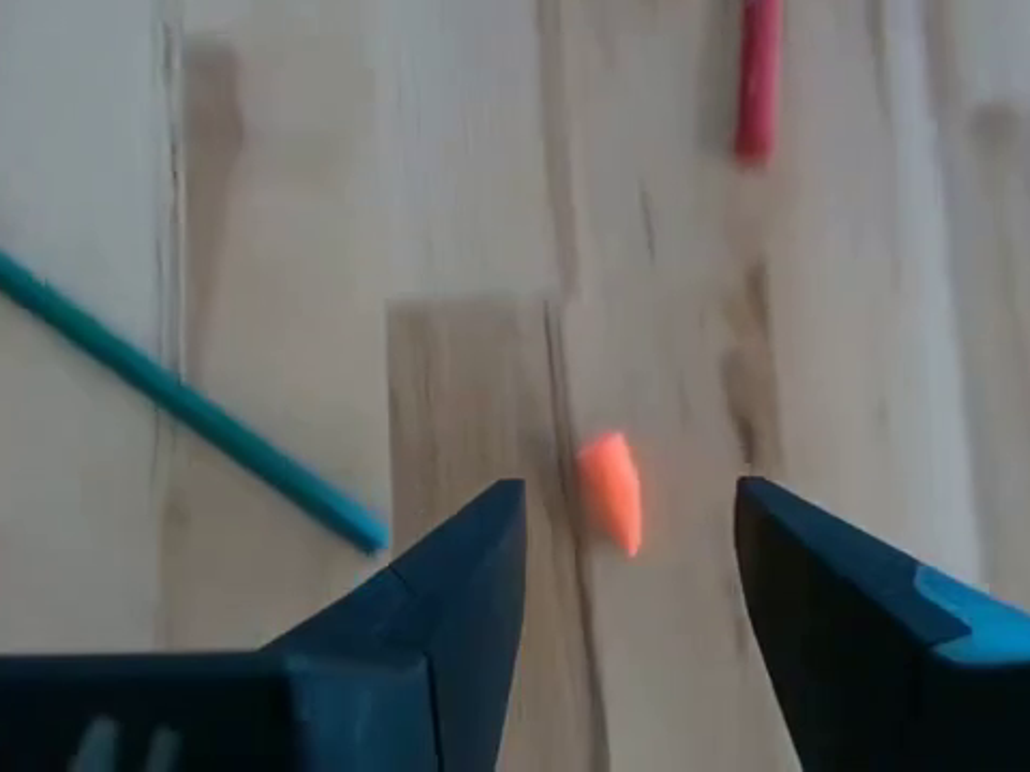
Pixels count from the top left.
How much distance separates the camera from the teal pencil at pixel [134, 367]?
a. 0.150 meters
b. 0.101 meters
a

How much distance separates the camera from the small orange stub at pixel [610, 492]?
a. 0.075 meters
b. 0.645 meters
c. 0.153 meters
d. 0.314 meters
c

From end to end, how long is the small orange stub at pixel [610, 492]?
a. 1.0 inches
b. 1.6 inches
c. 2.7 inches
a

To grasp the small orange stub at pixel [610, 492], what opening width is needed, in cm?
1.2 centimeters.

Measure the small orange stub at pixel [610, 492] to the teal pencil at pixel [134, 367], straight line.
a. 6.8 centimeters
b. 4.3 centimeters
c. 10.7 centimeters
c

